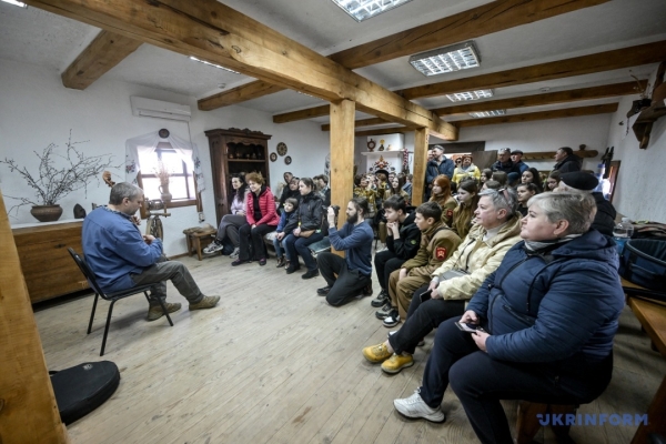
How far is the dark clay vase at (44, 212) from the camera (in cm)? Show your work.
Endpoints: (30, 212), (62, 211)
Physical size ≈ 35.3 cm
Apparent size = √((62 - 30)² + (212 - 211)²) = 32 px
Focal length ≈ 250 px
Depth = focal length × physical size / apparent size = 250 × 35.3 / 32 = 275.8 cm
